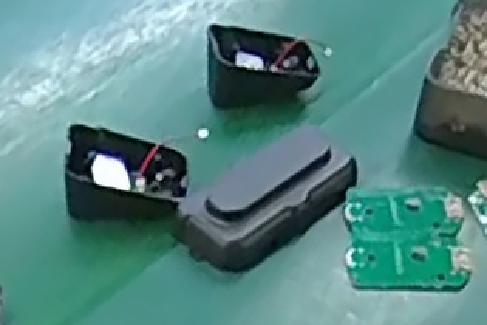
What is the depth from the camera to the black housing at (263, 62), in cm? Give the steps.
Edge pixels: (207, 67), (320, 67)
Real span parallel to the image plane ≈ 7.1 cm
Span in pixels = 320 − 207 = 113 px
Focal length ≈ 1030 px
Depth = focal length × real span ÷ span in pixels = 1030 × 7.1 ÷ 113 = 64.7 cm
